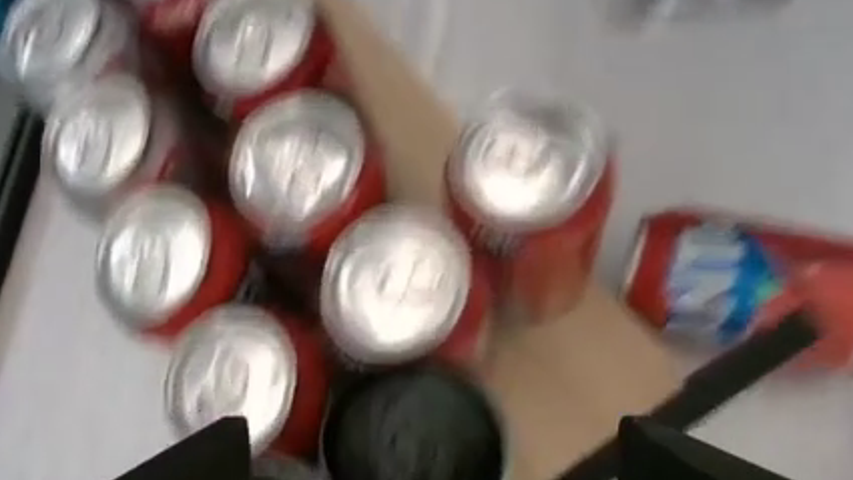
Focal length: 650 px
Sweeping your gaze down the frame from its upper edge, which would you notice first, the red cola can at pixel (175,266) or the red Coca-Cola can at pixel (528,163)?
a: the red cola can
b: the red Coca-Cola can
b
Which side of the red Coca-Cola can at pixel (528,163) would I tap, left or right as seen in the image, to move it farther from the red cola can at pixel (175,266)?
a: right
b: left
b
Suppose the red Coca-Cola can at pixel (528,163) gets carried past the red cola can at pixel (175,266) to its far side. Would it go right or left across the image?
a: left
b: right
a
